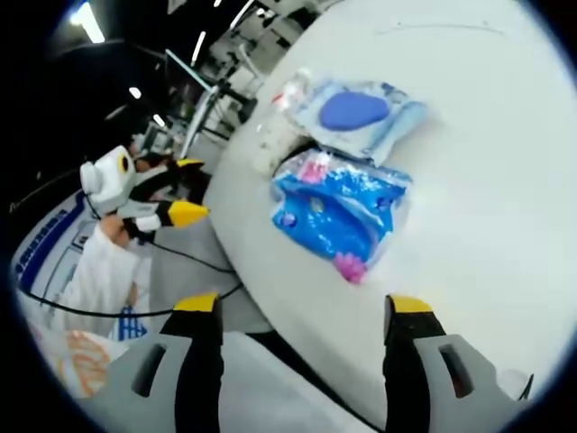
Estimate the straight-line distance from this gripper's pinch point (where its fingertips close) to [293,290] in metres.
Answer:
0.101

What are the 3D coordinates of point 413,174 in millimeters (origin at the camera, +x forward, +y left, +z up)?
(157, -109, 35)

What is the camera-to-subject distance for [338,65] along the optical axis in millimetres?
300

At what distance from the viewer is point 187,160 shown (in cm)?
28.5

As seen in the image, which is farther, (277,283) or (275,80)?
(275,80)

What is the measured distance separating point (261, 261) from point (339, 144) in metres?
0.197

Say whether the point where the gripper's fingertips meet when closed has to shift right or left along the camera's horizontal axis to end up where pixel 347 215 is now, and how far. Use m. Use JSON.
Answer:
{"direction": "right", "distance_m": 0.032}

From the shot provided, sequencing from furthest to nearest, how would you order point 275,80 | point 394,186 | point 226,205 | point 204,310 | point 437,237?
1. point 275,80
2. point 226,205
3. point 394,186
4. point 437,237
5. point 204,310

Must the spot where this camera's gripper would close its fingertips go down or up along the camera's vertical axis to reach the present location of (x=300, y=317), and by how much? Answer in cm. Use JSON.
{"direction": "down", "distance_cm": 6.9}

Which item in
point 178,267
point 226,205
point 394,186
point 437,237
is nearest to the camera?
point 437,237

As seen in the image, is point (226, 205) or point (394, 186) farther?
point (226, 205)

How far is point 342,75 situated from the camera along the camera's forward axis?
0.281 metres

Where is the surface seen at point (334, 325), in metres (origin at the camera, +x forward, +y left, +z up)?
(0.166, -0.036, -0.116)

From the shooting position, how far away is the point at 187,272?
309 mm

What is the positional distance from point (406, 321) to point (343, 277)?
0.116 m

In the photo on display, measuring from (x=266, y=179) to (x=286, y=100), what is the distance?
150mm

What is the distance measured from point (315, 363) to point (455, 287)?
0.535 ft

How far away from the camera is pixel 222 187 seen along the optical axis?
0.508 metres

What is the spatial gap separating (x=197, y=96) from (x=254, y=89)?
1.220 m

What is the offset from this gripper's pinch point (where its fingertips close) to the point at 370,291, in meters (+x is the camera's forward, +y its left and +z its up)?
(0.027, -0.054, -0.018)

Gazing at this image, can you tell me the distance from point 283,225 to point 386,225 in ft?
0.401

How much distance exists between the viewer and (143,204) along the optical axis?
18.7 centimetres

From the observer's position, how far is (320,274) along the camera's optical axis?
0.199 metres

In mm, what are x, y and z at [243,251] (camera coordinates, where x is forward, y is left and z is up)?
(323, 98, -71)

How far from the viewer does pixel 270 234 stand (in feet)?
0.923

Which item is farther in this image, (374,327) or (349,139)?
(349,139)

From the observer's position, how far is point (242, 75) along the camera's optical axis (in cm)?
154.9
